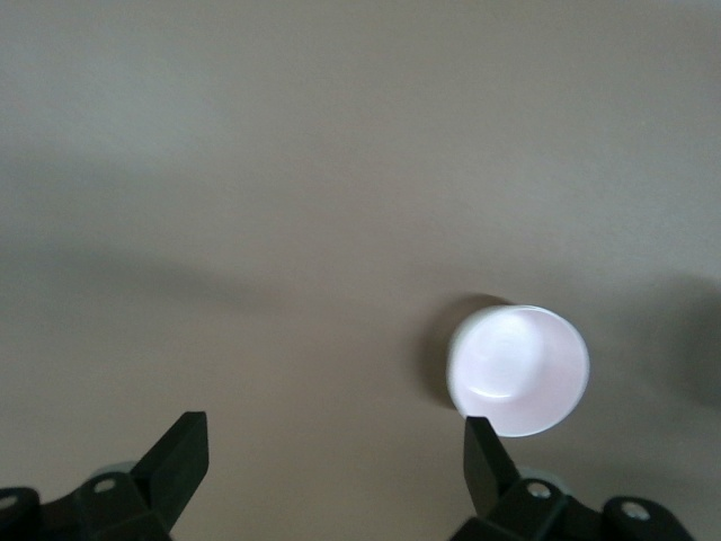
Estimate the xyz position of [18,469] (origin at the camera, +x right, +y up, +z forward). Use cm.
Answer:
(-33.4, -18.8, 42.0)

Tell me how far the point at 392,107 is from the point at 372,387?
0.843ft

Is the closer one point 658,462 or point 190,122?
point 190,122

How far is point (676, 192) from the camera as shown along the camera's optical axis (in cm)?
40.0

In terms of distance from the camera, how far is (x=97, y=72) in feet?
1.186

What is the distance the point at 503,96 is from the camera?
379mm

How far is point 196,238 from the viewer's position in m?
0.389

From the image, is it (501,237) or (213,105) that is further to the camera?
(501,237)

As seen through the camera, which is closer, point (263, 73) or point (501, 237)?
point (263, 73)

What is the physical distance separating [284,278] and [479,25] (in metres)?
0.277

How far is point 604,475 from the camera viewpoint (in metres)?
0.446

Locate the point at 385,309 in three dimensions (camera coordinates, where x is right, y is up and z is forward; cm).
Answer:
(2.0, -3.2, 40.7)

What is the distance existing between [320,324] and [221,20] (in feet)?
0.893

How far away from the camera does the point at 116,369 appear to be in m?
0.407

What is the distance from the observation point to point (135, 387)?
410 mm

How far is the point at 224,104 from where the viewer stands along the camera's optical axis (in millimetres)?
370

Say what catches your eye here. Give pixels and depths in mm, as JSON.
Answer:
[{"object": "pink bowl", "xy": [519, 369], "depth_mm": 408}]

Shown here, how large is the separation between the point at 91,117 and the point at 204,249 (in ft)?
0.471
